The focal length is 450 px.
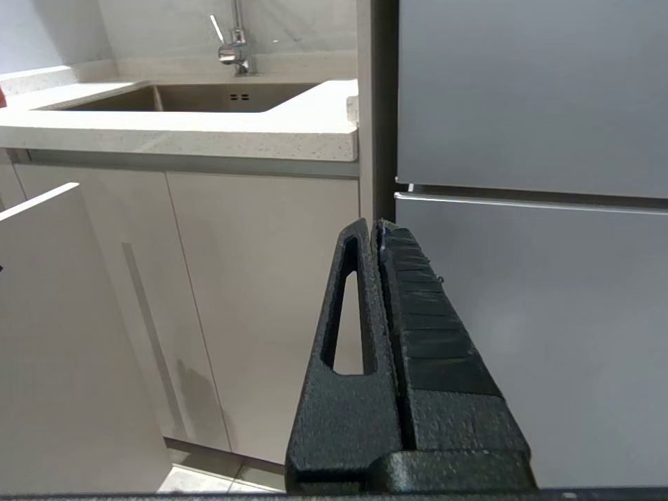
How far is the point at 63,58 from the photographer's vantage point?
3.553ft

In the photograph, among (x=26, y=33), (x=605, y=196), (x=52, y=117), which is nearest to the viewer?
(x=605, y=196)

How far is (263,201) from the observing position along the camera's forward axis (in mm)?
672

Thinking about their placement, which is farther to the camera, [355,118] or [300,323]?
[300,323]

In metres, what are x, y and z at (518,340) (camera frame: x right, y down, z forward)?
(0.239, 0.116, 0.572)

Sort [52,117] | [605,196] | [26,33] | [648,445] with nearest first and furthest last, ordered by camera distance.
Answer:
[605,196] → [648,445] → [52,117] → [26,33]

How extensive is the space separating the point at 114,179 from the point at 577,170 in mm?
671

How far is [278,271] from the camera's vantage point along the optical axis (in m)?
0.726

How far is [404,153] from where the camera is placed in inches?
20.28

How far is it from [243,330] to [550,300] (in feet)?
1.696

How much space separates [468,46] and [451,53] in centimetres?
1.7

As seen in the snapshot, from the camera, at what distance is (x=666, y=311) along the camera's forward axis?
49.4 cm

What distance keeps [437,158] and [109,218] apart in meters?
0.573

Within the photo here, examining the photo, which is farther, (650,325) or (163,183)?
(163,183)

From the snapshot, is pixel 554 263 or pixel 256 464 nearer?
pixel 554 263

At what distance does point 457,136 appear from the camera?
0.488m

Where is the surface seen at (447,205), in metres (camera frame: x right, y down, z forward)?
(0.131, -0.053, 0.519)

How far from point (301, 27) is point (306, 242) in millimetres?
649

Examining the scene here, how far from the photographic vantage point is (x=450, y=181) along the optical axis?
511mm

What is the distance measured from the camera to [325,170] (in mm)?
622

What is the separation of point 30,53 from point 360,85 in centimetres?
88.0

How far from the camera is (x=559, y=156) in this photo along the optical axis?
46.6 cm

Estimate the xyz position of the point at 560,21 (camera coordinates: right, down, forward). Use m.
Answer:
(0.213, -0.215, 0.412)
